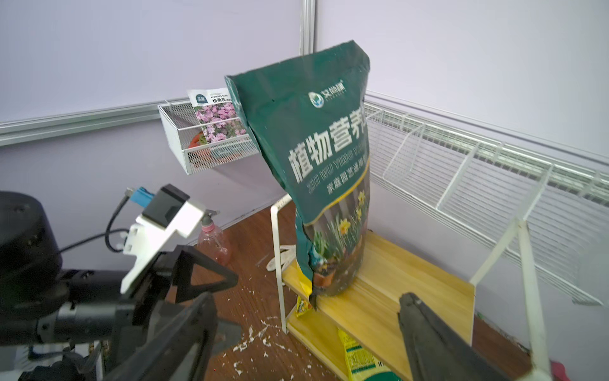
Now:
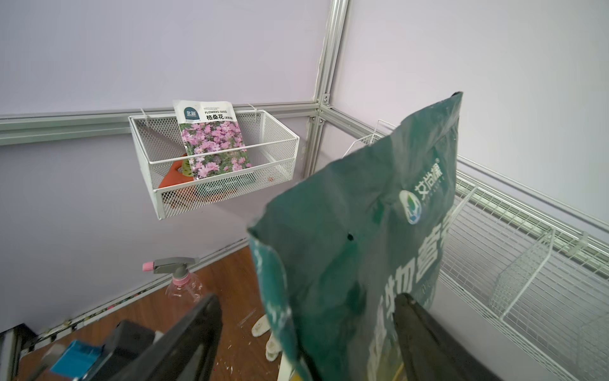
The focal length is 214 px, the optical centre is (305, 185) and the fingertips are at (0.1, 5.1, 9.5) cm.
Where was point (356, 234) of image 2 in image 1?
[276, 100]
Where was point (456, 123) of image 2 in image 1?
[363, 62]
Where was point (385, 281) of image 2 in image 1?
[305, 136]
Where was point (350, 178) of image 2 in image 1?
[270, 74]
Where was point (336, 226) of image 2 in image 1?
[265, 94]
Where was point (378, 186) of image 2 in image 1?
[290, 84]
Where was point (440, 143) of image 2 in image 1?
[345, 72]
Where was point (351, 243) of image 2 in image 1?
[273, 102]
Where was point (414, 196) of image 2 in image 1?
[319, 95]
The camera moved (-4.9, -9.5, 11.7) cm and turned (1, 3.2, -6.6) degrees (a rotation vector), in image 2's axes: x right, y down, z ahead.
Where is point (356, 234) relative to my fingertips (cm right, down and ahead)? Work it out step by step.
Match in image 1: (276, 100)
Lens distortion: small, but non-square pixels can throw off triangulation
Estimated depth ≈ 8.6 cm
Right of the camera ≈ 2.0 cm
Down from the camera ≈ 1.8 cm
Offset = (right, down, depth) - fingertips = (2.0, 1.8, 8.6) - (0.1, 5.1, 9.5) = (1.9, -3.3, -0.9) cm
Between the fingers? no
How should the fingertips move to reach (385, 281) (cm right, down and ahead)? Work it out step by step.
Match in image 1: (305, 136)
Lens distortion: small, but non-square pixels can throw off triangulation
Estimated depth ≈ 11.0 cm
Right of the camera ≈ 4.1 cm
Down from the camera ≈ 4.6 cm
Offset = (right, down, depth) - fingertips = (4.1, 4.6, 11.0) - (0.1, 5.1, 9.5) = (4.0, -0.5, 1.5) cm
Between the fingers? no
